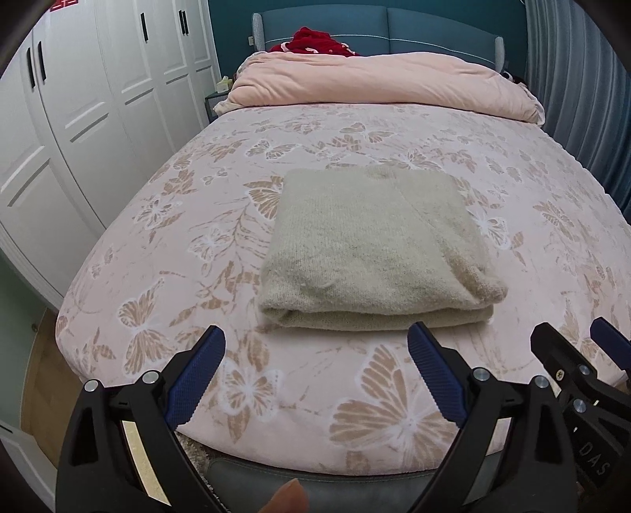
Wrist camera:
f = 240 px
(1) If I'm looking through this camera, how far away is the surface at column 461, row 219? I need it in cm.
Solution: 24.9 cm, roughly.
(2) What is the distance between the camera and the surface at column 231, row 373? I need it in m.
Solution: 0.213 m or so.
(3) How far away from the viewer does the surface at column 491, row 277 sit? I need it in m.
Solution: I'd estimate 0.195 m.
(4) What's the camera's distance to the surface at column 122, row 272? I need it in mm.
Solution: The camera is 307 mm from the surface at column 122, row 272.
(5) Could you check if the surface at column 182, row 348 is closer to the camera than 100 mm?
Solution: no
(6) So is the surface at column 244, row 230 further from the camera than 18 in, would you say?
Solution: no
